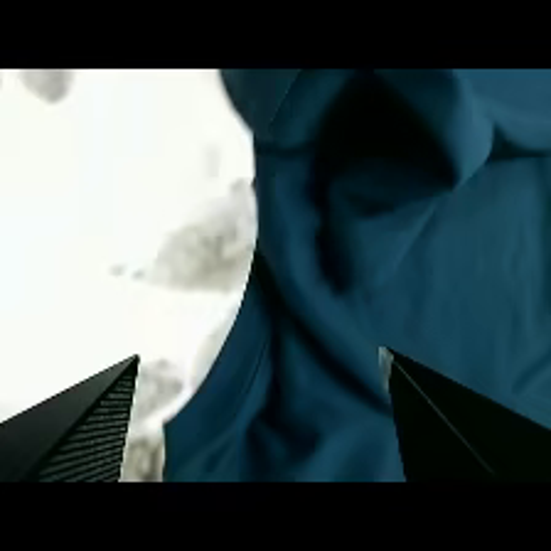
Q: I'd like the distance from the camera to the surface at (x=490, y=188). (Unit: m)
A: The camera is 0.374 metres from the surface at (x=490, y=188).
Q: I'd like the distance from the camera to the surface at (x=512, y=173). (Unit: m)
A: The camera is 0.380 metres from the surface at (x=512, y=173).
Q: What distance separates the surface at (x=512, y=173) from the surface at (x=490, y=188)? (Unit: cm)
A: Approximately 2.1 centimetres.
